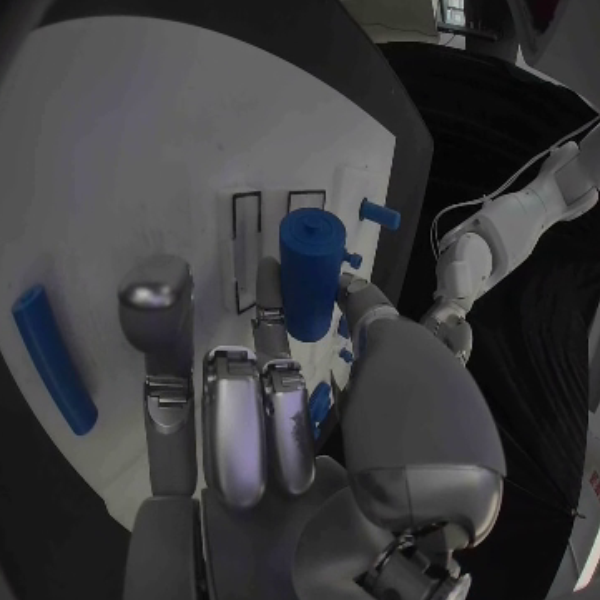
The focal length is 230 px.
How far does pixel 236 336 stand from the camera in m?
0.149

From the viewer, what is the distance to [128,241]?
0.079 m

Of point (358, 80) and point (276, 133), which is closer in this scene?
point (276, 133)

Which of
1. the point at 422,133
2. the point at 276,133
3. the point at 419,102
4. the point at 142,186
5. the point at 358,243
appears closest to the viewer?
the point at 142,186

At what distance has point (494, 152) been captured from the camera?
0.830 metres

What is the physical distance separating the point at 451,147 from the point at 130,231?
55.80 inches

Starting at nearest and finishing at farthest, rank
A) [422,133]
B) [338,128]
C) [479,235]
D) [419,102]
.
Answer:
[338,128]
[479,235]
[422,133]
[419,102]

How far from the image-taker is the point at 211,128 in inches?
3.69

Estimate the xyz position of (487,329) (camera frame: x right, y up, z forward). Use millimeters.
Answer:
(823, -85, 767)

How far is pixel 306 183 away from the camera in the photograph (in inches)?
6.31

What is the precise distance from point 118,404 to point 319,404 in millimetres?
252

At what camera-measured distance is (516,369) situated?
0.666m

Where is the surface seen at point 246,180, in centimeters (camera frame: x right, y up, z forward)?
(-3.0, 5.4, 11.9)

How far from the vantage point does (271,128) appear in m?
0.121

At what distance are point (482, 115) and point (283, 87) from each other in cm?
138.3

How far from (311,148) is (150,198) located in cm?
11.4

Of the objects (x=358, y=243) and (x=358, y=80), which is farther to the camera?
(x=358, y=243)

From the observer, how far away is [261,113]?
112 mm

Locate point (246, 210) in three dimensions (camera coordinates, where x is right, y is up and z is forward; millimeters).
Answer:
(-28, 38, 114)

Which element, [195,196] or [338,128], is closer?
[195,196]

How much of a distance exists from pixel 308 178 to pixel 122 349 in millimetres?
147

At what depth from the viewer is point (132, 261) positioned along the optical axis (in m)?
0.082

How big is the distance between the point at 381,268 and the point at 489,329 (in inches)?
31.15
